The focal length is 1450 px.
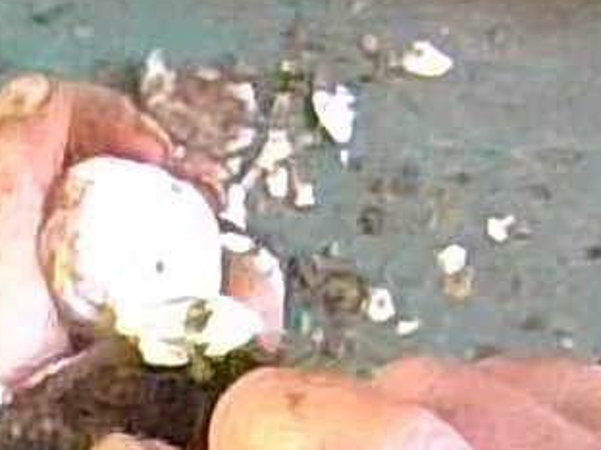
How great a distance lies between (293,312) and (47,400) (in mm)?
314

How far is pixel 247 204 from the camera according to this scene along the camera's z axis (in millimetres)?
534

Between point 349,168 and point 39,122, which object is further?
point 349,168

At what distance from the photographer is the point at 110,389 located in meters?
0.225

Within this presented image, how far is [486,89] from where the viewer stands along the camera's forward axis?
552 mm

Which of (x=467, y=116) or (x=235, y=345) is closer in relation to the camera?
(x=235, y=345)

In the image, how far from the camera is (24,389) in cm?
21.9

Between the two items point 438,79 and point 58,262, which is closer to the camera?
point 58,262

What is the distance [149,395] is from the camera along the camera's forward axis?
22.8 cm

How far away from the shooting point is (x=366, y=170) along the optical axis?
1.776 ft

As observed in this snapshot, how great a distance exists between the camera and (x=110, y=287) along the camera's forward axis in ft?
0.791

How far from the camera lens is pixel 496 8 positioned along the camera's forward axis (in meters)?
0.558

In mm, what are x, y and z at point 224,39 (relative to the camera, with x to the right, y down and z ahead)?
(-29, -70, 545)

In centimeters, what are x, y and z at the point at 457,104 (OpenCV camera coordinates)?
(5.8, -4.5, 54.9)

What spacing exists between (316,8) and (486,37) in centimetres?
6.5

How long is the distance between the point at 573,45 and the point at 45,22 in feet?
0.653

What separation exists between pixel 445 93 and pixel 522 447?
1.141 feet

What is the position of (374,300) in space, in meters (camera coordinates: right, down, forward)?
(0.027, 0.028, 0.533)

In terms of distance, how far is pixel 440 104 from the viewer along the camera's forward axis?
548 mm

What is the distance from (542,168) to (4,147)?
1.094ft

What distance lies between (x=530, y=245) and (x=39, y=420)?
0.350m
